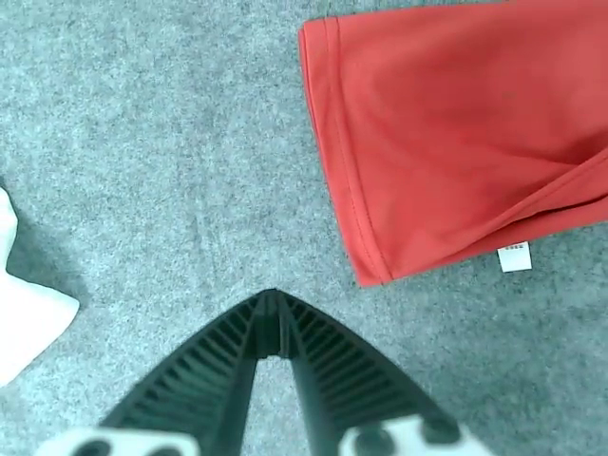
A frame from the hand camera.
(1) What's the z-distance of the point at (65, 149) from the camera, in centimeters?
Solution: I'd estimate 25.6 centimeters.
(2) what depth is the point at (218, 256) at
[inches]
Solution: 10.0 inches.
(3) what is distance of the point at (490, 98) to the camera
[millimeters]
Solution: Its depth is about 229 millimeters.
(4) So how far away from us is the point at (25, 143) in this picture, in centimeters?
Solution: That's 25.8 centimeters.
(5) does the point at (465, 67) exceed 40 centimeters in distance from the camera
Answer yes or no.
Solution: No.
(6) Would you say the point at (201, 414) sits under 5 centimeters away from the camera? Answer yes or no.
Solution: No.
